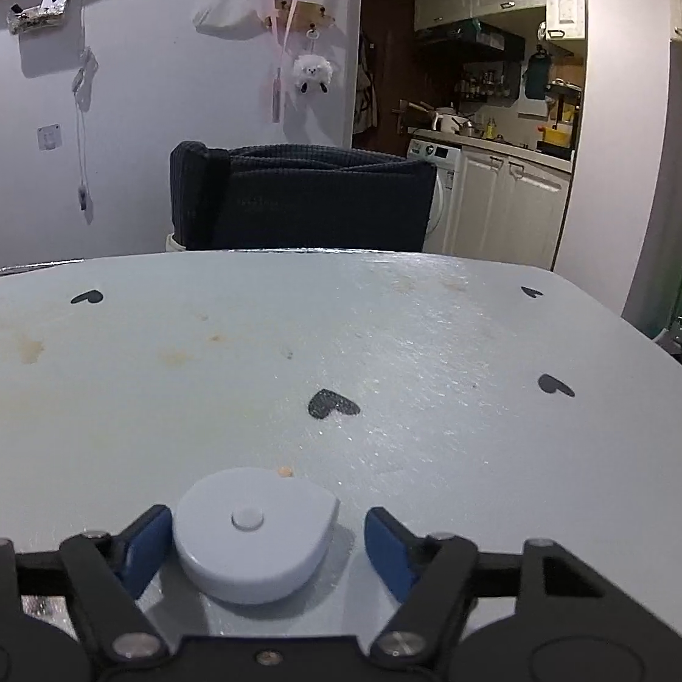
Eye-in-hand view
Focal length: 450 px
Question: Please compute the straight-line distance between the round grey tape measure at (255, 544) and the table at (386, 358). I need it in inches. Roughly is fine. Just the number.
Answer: 7

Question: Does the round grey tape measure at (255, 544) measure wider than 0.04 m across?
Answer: yes

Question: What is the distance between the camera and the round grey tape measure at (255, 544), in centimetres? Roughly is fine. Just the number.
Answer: 14

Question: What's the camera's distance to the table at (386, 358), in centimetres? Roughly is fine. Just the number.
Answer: 28

